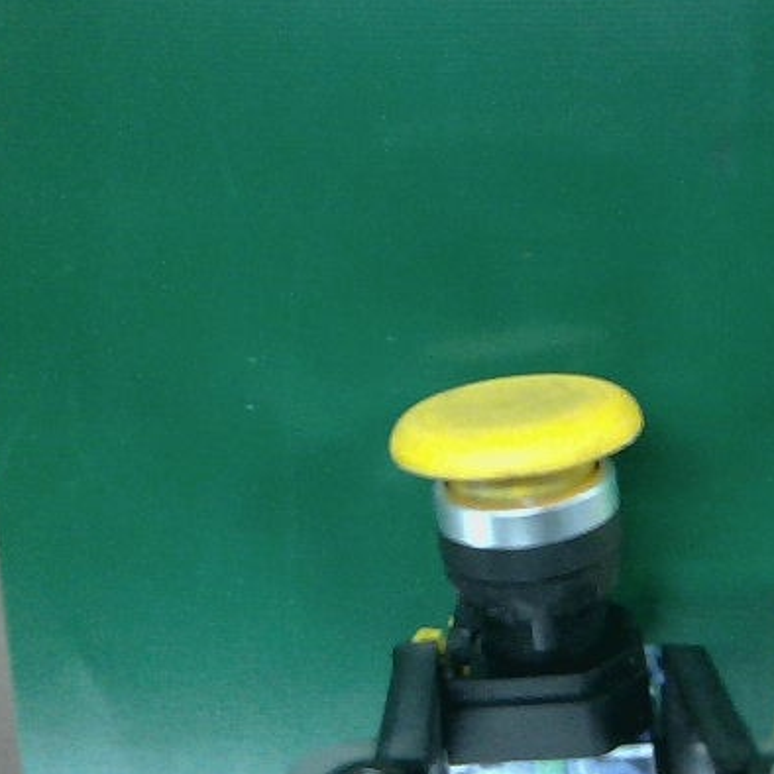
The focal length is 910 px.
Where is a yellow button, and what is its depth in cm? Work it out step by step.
Position in the image: (525, 425)
Edge pixels: (392, 442), (639, 411)
Apparent span = sqrt((639 - 392)**2 + (442 - 411)**2) = 249 px
Real span ~ 4.0 cm
Depth = focal length * real span / apparent span = 910 * 4.0 / 249 = 14.6 cm
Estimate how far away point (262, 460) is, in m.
0.167
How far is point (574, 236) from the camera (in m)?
0.157
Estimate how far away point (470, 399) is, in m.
0.155
